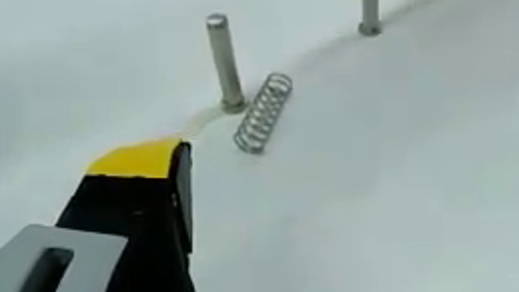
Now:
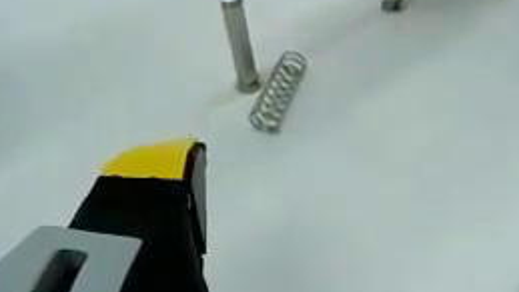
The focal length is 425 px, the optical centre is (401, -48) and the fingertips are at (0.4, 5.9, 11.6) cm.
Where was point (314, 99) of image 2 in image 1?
[300, 119]
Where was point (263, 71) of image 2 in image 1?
[248, 92]
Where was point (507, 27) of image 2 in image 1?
[496, 44]
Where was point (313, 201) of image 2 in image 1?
[297, 219]
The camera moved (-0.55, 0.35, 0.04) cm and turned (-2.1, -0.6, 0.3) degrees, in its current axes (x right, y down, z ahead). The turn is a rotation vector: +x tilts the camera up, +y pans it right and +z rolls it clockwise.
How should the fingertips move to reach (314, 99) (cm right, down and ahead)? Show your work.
Match in image 1: (300, 119)
Lens distortion: too large to triangulate
Depth: about 21.6 cm
Right of the camera: about -4.7 cm
Down from the camera: about 7.9 cm
From the fingertips = (right, down, depth) - fingertips = (-4.7, 7.9, 21.6) - (0.4, 5.9, 11.6) = (-5.1, 2.0, 10.0) cm
Is that point where the fingertips would close? no
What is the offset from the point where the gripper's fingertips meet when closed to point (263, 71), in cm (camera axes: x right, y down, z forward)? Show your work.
Match in image 1: (248, 92)
Lens distortion: too large to triangulate
Depth: about 23.6 cm
Right of the camera: about -8.2 cm
Down from the camera: about 7.0 cm
From the fingertips = (right, down, depth) - fingertips = (-8.2, 7.0, 23.6) - (0.4, 5.9, 11.6) = (-8.6, 1.1, 12.0) cm
Is that point where the fingertips would close? no
